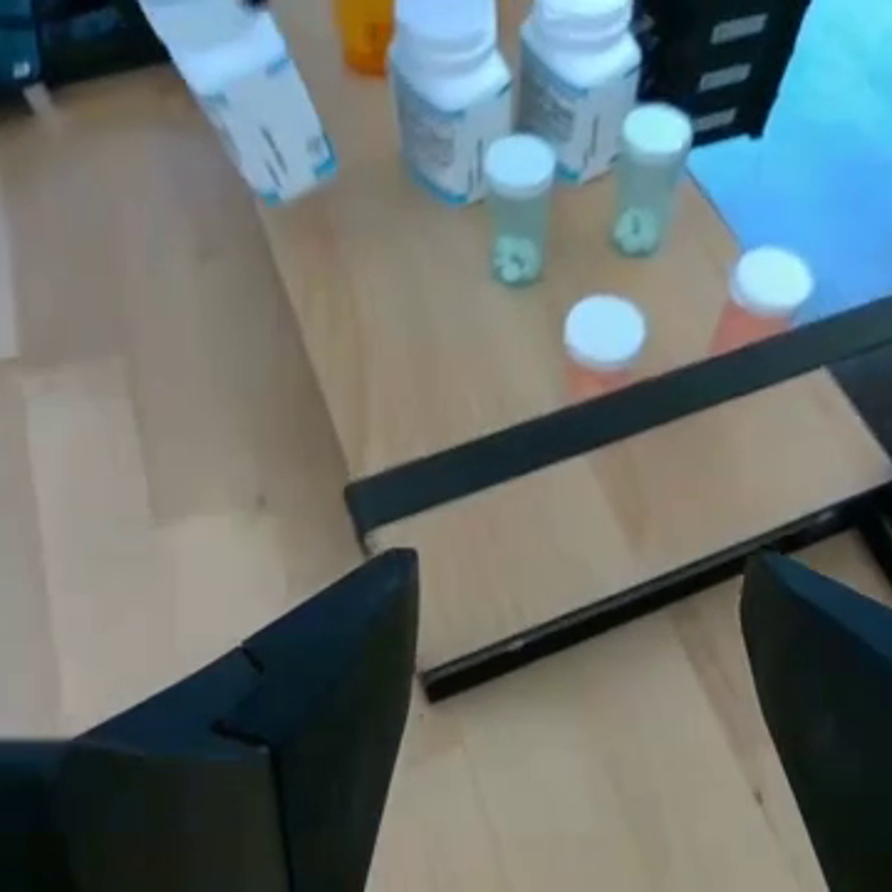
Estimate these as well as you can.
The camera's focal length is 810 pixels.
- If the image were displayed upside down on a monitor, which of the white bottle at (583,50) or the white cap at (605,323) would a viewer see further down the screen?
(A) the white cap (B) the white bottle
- (B)
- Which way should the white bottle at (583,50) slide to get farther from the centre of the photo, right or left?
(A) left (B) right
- (B)
